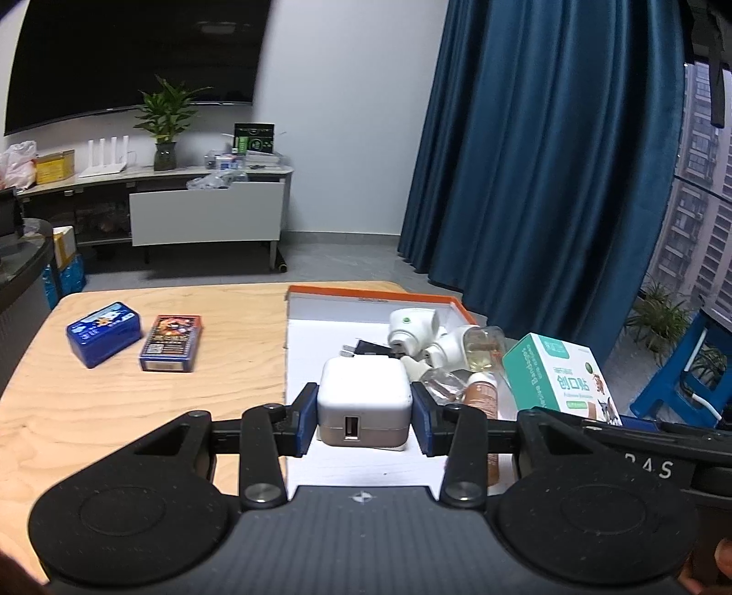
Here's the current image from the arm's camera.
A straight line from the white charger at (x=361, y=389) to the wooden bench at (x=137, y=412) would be 25.3 cm long.
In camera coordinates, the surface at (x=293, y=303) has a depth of 43.3 cm.
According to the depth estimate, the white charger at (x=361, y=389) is 13.7 cm from the camera.
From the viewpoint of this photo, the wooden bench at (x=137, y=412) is 26.1 cm away.
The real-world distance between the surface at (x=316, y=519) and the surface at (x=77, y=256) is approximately 155.1 cm.
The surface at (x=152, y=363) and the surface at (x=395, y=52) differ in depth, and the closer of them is the surface at (x=152, y=363).
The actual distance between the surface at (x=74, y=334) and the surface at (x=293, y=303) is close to 28.0 cm.
